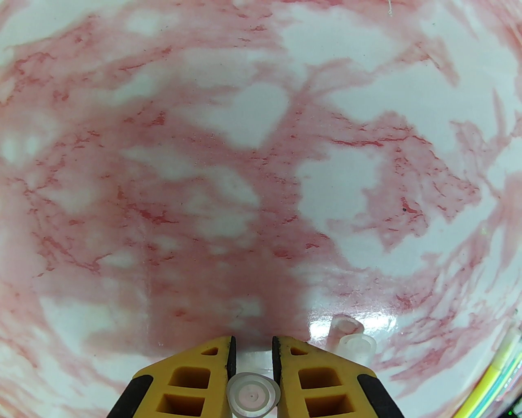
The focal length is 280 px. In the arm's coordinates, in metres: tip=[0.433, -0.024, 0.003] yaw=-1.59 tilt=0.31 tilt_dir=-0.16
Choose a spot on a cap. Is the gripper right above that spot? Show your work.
Cap: at (253, 394)
Spot straight below the gripper: (238, 338)
Gap right in the picture: about 0.002 m
Gap up in the picture: about 0.001 m
Picture right, in the arm's axes = (cos(yaw), sin(yaw)) = (cos(-1.59), sin(-1.59)) = (-0.019, -1.000)
Picture up, in the arm's axes = (-sin(yaw), cos(yaw)) = (1.000, -0.019)
Move = gap right * picture right + gap up * picture up = 0.002 * (-0.019, -1.000) + 0.001 * (1.000, -0.019) = (0.001, -0.002) m
Goal = tip + move = (0.433, -0.024) + (0.001, -0.002) = (0.434, -0.026) m
Distance to move = sqrt(0.001^2 + (-0.002)^2) = 0.002 m
Lined up (within 0.02 m)? 0.002 < 0.02, so yes
